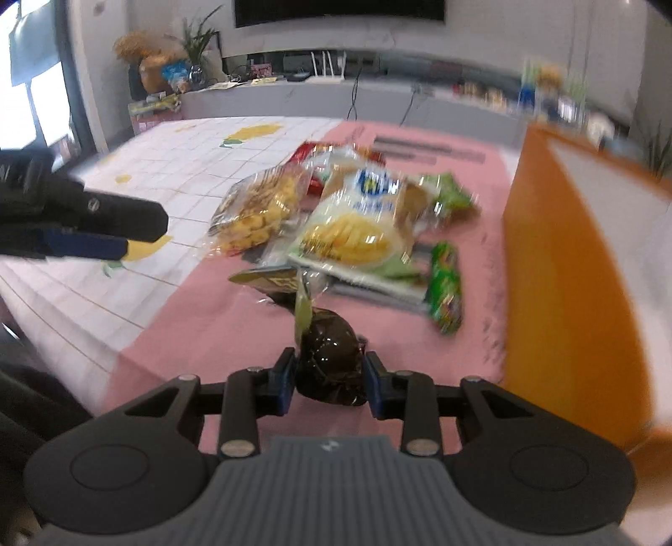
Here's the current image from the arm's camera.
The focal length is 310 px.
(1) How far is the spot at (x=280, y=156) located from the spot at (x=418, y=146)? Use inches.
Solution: Approx. 8.0 in
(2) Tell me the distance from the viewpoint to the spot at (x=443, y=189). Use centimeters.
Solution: Approx. 26.7 cm
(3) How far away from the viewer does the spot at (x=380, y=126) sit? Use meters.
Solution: Approx. 0.496 m
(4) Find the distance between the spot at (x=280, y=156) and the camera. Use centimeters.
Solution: Approx. 40.8 cm
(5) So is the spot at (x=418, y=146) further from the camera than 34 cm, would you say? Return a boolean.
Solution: True
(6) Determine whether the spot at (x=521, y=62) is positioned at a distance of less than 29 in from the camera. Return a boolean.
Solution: False
